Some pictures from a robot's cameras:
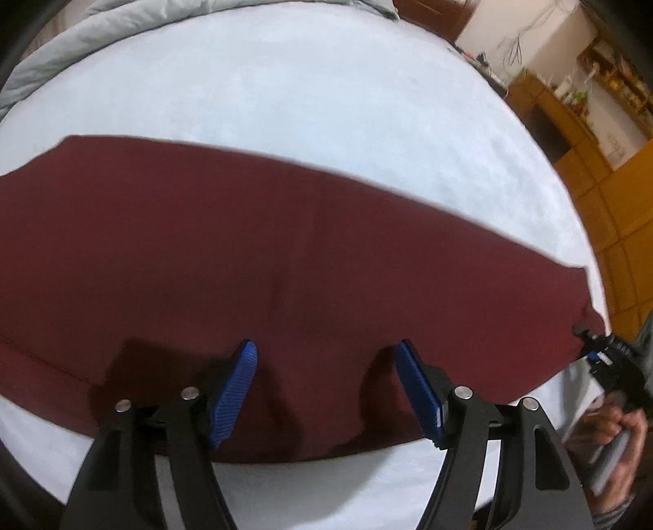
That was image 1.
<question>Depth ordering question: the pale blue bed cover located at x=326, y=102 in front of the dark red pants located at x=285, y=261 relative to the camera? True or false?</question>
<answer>false</answer>
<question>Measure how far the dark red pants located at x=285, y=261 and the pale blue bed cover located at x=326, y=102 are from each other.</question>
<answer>201 mm</answer>
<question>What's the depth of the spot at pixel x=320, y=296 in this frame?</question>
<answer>138 mm</answer>
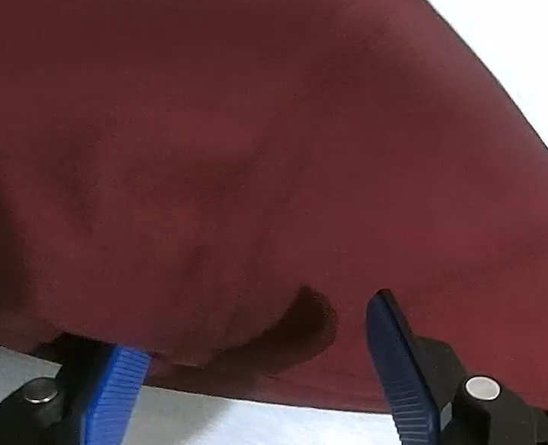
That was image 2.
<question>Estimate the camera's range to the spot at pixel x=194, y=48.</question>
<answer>120 mm</answer>
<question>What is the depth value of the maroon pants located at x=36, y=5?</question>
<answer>95 mm</answer>
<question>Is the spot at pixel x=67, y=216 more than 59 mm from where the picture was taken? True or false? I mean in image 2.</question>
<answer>true</answer>
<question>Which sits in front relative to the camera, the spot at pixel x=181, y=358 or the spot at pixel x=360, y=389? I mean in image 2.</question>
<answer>the spot at pixel x=181, y=358</answer>
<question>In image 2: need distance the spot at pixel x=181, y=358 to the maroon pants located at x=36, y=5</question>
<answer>100 mm</answer>
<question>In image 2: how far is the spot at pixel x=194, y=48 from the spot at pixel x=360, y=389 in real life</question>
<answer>131 mm</answer>
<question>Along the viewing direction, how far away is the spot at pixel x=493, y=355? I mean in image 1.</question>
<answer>155 mm</answer>
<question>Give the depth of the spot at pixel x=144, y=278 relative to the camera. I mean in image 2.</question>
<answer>115 mm</answer>
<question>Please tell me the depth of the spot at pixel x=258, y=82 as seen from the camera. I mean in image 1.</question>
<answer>212 mm</answer>
